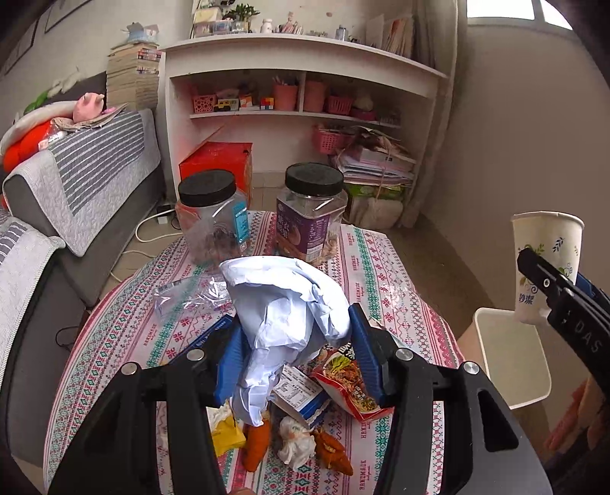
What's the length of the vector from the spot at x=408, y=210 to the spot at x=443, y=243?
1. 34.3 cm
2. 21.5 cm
2
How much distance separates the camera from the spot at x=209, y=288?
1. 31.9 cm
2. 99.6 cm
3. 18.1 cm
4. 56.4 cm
1
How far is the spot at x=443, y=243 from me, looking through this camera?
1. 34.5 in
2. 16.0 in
1
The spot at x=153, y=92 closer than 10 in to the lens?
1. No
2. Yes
1
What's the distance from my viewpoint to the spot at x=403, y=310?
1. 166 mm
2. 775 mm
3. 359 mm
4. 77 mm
3
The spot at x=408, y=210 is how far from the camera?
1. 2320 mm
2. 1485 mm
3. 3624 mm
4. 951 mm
4
